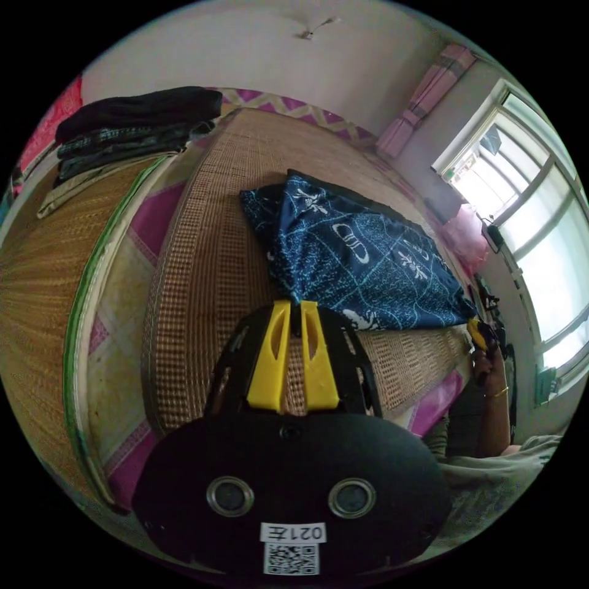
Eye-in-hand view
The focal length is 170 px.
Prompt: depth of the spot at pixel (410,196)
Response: The camera is 44.3 in from the spot at pixel (410,196).

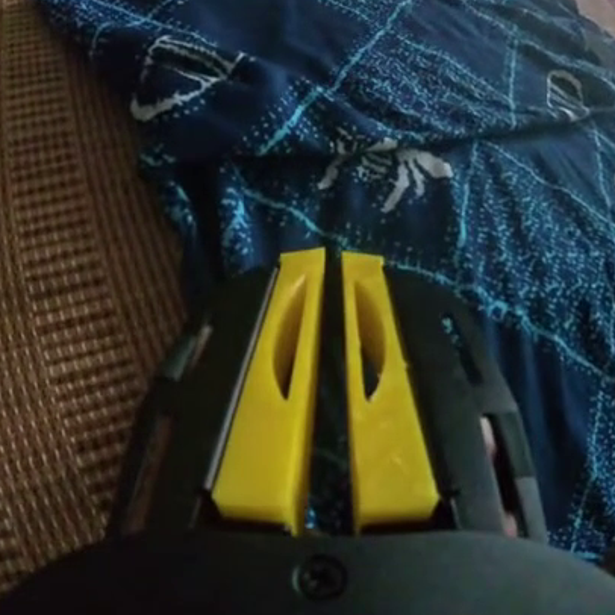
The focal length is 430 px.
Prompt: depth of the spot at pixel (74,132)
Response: The camera is 9.5 in from the spot at pixel (74,132).

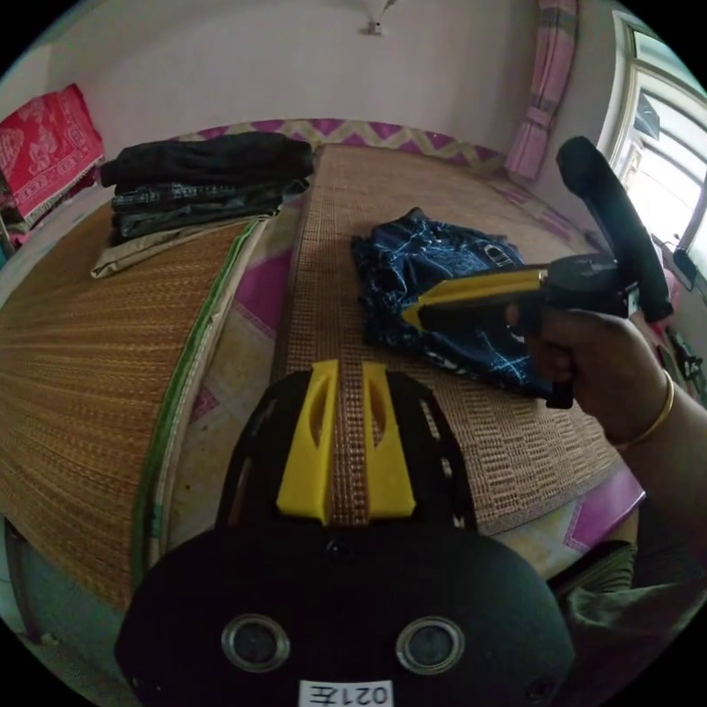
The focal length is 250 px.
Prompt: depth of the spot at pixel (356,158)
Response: The camera is 52.7 in from the spot at pixel (356,158).

